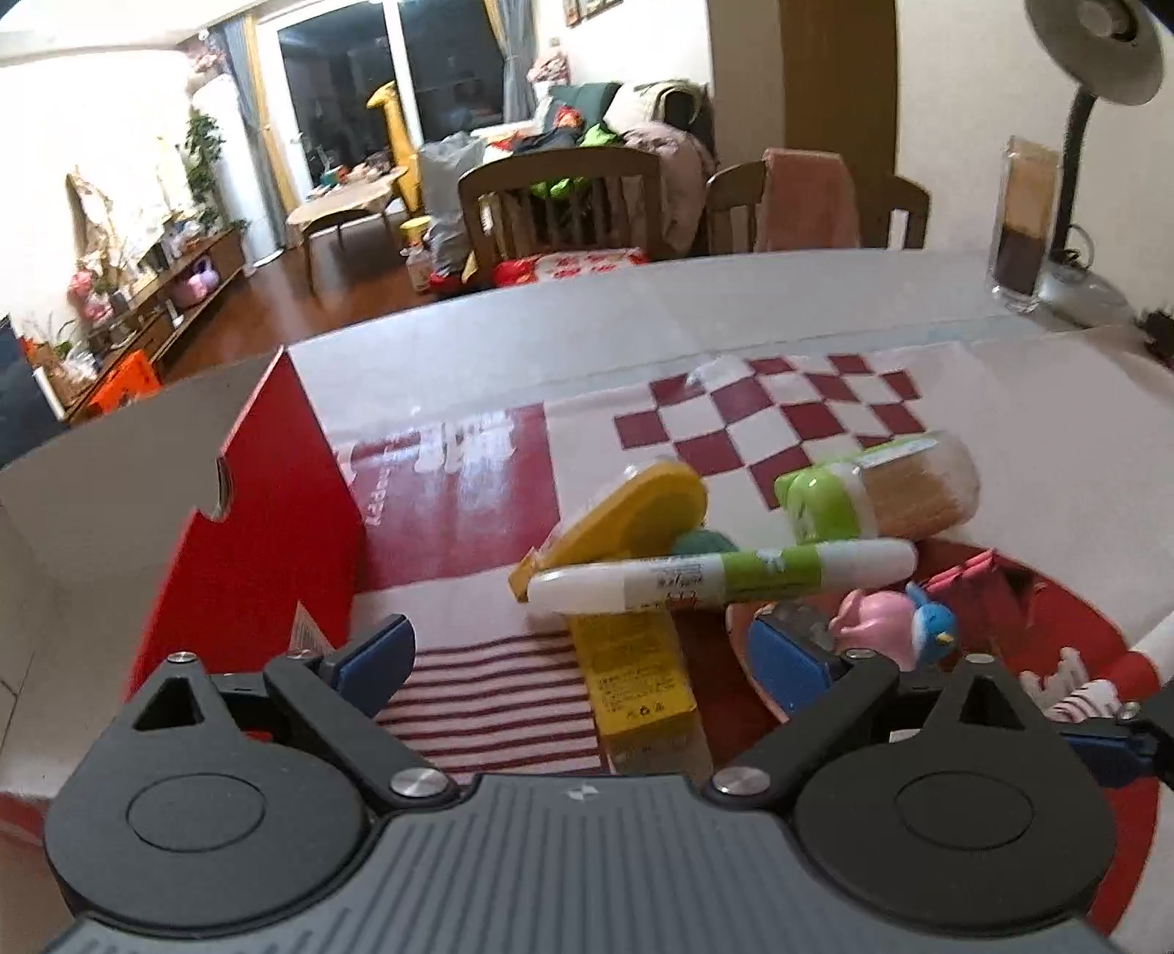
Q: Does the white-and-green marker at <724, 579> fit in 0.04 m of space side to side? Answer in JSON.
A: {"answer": true}
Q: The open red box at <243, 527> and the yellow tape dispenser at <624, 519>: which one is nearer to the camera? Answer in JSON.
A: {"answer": "open red box"}
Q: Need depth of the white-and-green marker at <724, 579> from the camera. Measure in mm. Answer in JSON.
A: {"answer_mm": 178}
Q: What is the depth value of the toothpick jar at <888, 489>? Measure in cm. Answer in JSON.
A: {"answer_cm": 19.6}
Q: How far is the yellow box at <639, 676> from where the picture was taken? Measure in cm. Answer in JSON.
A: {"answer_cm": 17.2}
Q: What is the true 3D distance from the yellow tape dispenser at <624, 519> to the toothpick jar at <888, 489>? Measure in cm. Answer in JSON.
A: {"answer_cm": 10.8}
